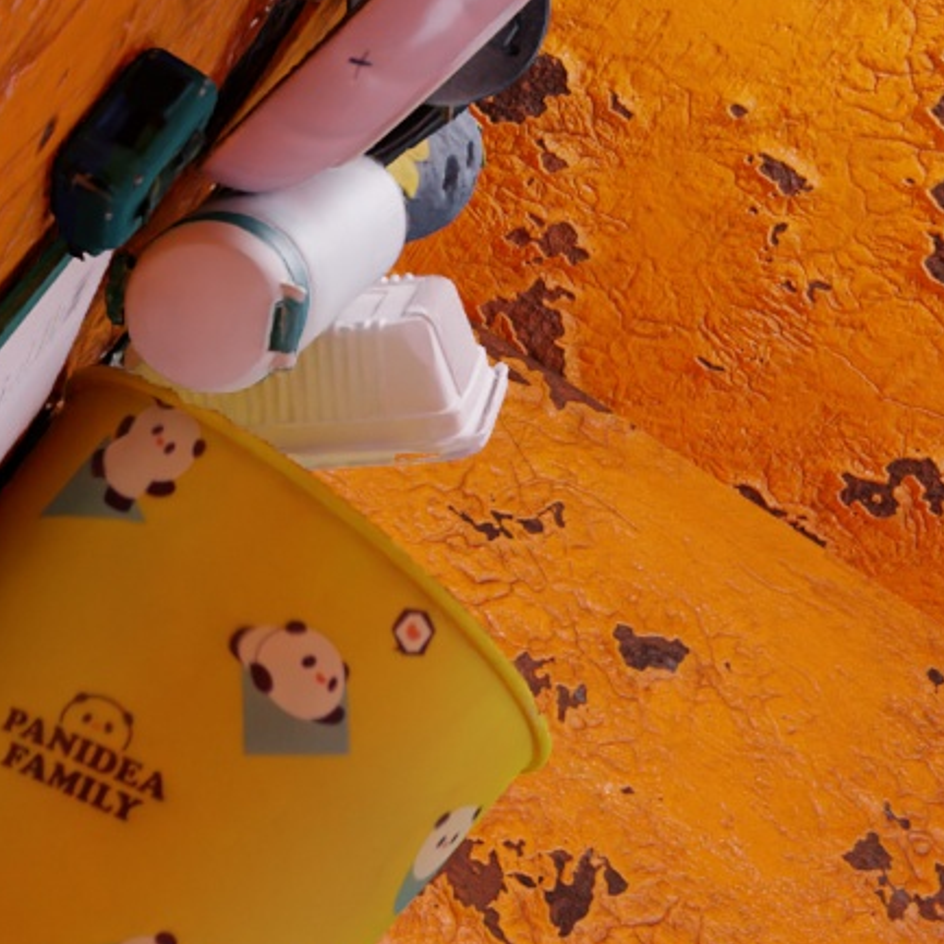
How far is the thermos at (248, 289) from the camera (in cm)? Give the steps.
Edges: (136, 357), (399, 185)
Actual size across the line of sight ≈ 12.1 cm
Size in the image = √((399 - 136)² + (357 - 185)²) = 314 px
Focal length ≈ 2000 px
Distance from the camera = focal length × actual size / size in the image = 2000 × 12.1 / 314 = 77.1 cm
